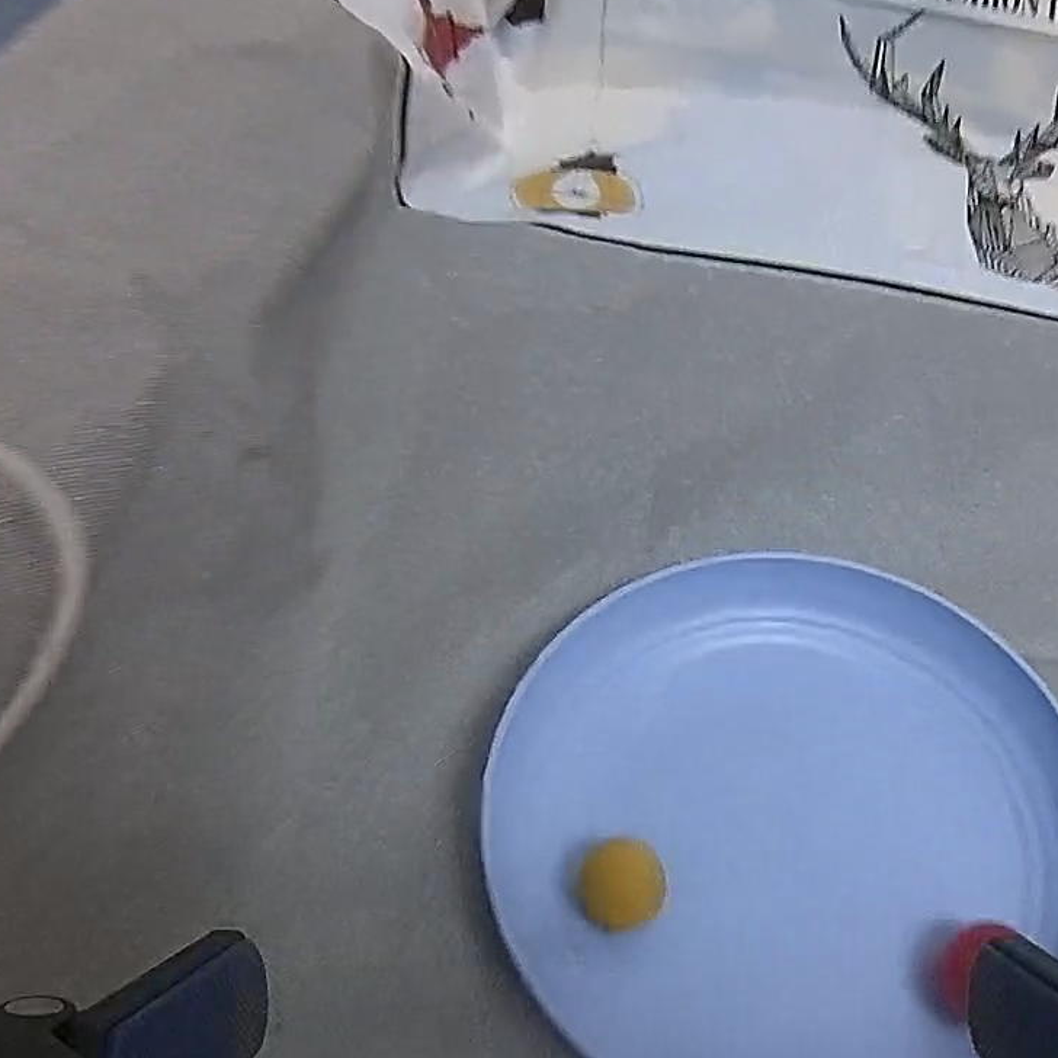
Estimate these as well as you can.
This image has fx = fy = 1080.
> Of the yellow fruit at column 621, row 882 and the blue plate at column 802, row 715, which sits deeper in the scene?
Looks like the blue plate.
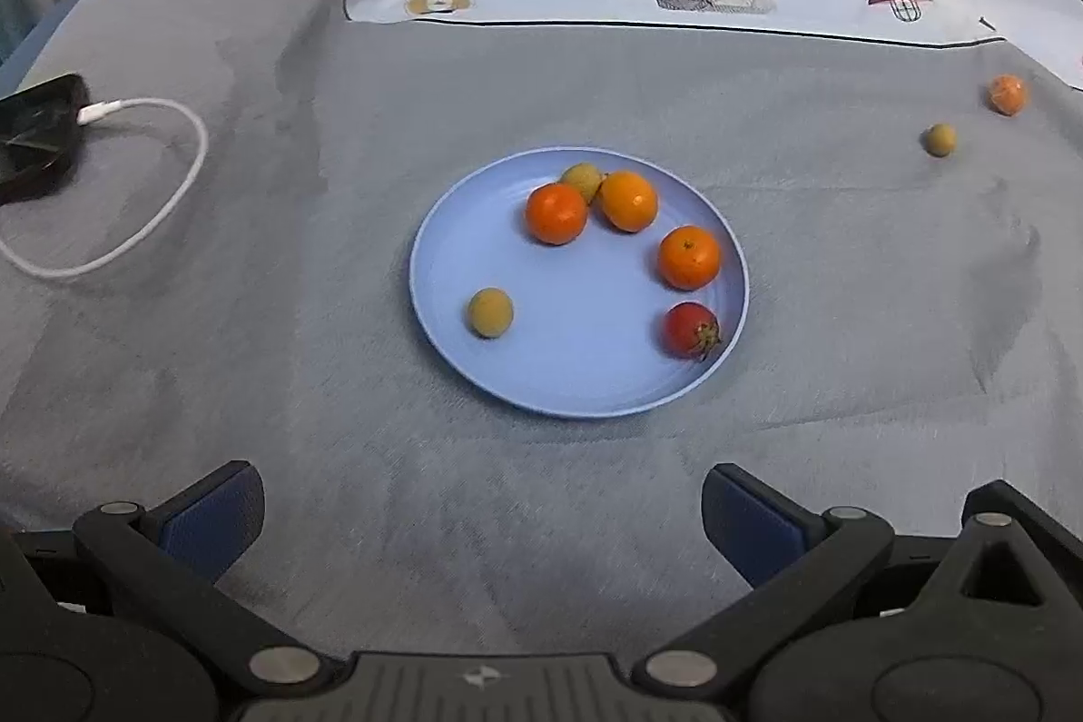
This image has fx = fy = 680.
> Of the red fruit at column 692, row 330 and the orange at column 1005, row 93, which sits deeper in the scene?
Looks like the orange.
